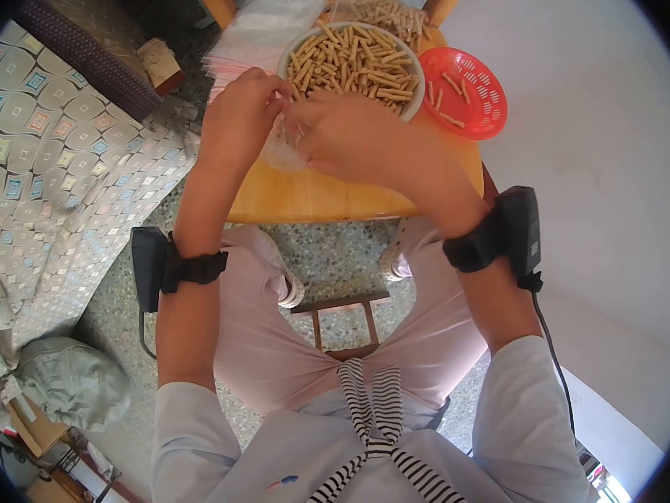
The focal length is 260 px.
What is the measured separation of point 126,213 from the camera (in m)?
0.555

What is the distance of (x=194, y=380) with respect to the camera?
21.2 centimetres

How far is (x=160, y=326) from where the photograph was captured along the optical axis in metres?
0.209

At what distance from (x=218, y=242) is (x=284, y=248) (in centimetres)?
58.8

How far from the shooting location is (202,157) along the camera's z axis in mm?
198

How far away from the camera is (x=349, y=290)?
82.4 cm

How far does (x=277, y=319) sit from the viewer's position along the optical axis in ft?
1.279

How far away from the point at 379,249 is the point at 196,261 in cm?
67.4

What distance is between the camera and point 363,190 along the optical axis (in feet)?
1.178

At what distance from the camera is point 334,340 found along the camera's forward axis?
0.845m

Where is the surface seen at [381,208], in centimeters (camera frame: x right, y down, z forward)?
(6.7, -6.2, 36.2)

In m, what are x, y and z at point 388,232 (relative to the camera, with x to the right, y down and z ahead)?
(0.172, -0.062, 0.821)

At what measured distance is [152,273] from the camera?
16.9cm

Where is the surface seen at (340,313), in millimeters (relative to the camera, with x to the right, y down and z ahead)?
(18, 207, 839)
